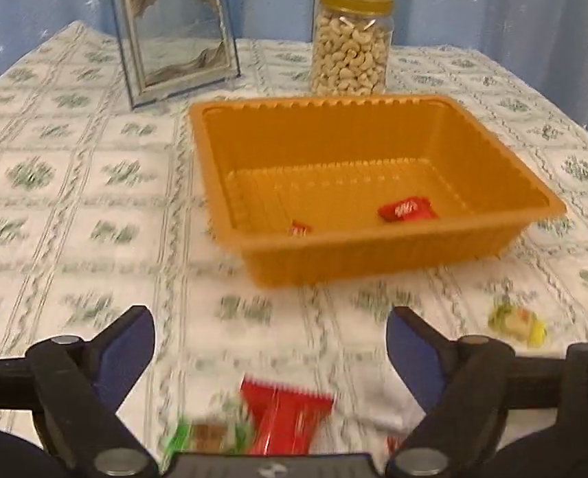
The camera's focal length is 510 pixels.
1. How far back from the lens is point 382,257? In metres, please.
0.358
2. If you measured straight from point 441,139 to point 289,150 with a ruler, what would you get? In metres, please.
0.158
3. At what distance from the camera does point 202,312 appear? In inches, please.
13.4
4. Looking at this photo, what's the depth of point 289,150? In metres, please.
0.481
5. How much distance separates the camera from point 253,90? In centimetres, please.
63.7
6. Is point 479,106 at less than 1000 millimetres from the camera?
yes
